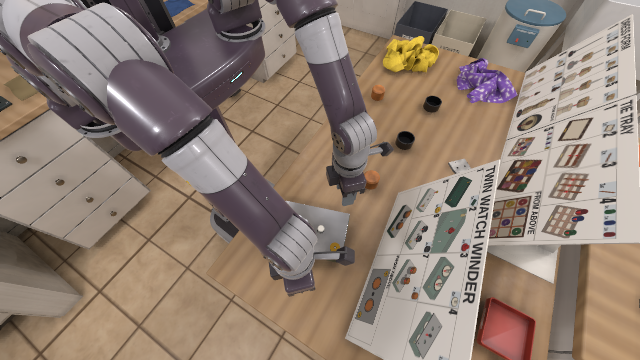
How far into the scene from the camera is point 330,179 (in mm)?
542

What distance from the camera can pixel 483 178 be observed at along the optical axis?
538mm

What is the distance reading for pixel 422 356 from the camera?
418 mm

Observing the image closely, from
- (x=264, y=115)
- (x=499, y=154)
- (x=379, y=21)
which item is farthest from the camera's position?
(x=379, y=21)

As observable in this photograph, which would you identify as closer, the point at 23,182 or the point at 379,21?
the point at 23,182

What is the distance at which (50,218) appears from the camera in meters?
1.26

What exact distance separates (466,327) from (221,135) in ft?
1.43

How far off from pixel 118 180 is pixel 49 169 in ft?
1.04

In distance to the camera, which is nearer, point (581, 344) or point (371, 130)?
point (371, 130)

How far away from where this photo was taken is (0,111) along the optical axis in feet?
3.33

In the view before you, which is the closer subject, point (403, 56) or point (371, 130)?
point (371, 130)

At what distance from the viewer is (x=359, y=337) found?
1.838 feet

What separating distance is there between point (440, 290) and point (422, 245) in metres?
0.12

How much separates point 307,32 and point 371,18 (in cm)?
269.9

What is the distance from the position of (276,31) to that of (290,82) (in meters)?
0.42

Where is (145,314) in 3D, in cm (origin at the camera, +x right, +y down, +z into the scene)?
(-93.6, 72.1, 139.1)

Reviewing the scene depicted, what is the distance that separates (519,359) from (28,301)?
1909 millimetres

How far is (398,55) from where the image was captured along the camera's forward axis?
1063 millimetres

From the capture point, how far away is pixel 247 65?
0.66 m

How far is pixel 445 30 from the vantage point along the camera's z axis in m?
2.21

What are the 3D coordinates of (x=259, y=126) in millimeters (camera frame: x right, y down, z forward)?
(-486, -430, 2083)

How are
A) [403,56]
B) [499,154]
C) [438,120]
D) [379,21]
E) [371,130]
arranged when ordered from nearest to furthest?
[371,130] < [499,154] < [438,120] < [403,56] < [379,21]

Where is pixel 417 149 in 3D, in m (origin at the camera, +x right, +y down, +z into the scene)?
(0.332, -0.104, 0.882)
